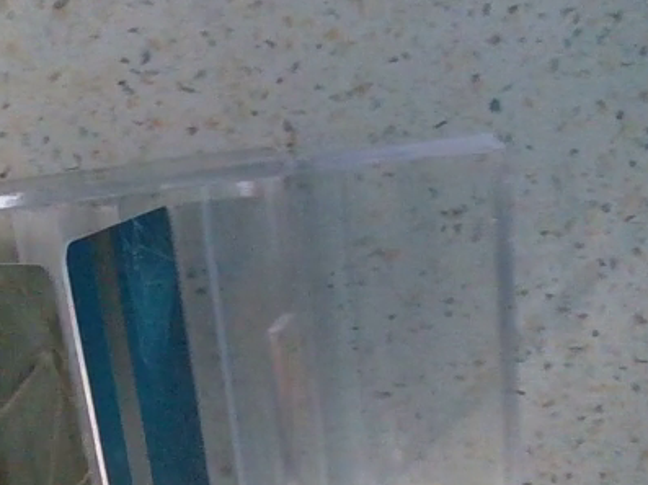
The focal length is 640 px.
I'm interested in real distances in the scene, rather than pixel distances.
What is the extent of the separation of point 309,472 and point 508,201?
87 millimetres

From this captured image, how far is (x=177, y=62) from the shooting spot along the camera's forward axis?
0.477 feet

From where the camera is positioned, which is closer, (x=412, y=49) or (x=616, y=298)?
(x=412, y=49)

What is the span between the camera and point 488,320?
0.171 metres

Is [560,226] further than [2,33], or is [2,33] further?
[560,226]

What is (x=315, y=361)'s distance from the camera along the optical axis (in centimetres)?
16.2

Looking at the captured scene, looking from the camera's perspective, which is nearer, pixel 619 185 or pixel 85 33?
pixel 85 33

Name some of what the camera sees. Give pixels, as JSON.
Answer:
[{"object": "clear plastic tray", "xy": [421, 294]}, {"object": "blue-striped credit card", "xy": [136, 376]}]

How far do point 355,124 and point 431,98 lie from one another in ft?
0.065

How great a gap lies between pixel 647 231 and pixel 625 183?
1.5cm

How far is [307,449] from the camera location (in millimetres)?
164

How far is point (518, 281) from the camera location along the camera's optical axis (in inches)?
6.75

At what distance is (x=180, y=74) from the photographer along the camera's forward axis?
0.146 m

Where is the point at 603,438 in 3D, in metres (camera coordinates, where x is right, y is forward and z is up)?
(0.078, 0.184, -0.055)

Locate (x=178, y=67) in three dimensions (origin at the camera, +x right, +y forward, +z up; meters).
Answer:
(-0.033, 0.146, 0.040)

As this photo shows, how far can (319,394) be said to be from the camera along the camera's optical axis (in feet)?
0.535

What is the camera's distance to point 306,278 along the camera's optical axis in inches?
6.24

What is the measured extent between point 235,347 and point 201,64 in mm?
68
